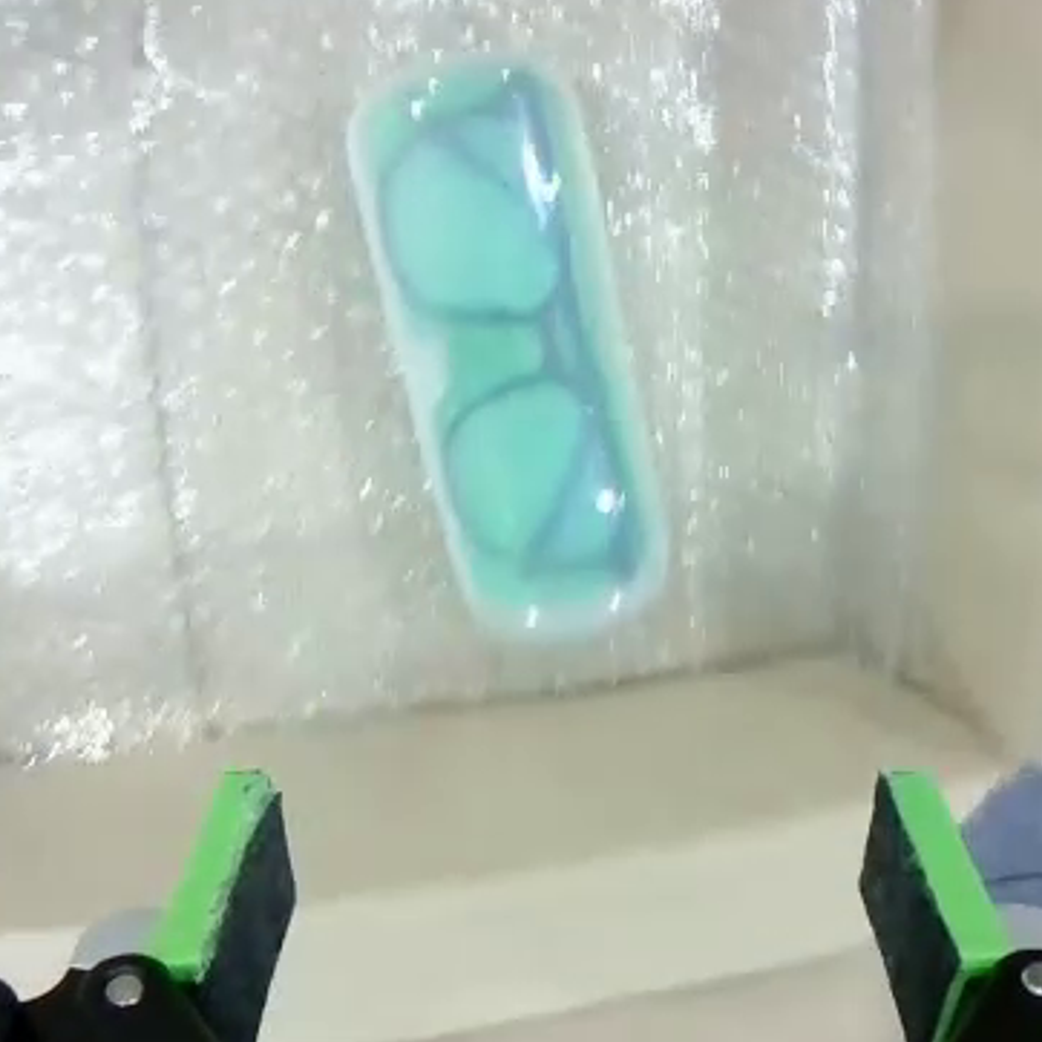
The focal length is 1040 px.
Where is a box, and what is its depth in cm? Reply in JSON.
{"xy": [577, 931], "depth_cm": 27.7}
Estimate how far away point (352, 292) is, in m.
0.276
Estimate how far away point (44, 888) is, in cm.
23.1
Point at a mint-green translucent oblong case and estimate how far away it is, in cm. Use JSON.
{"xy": [482, 208], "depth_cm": 26.0}
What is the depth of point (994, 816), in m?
1.627
